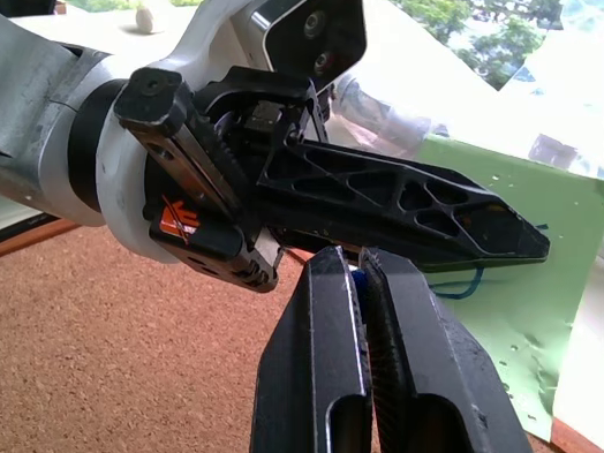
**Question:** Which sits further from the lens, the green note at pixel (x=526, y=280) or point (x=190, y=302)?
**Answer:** point (x=190, y=302)

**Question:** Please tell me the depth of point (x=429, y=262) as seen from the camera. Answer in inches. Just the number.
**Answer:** 4.4

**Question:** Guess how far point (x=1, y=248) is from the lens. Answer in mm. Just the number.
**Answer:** 277

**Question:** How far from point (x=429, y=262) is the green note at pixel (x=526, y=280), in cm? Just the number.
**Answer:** 2.6

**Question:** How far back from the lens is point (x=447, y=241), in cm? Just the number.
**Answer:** 11.0

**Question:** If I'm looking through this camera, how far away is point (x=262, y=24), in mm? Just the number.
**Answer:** 133

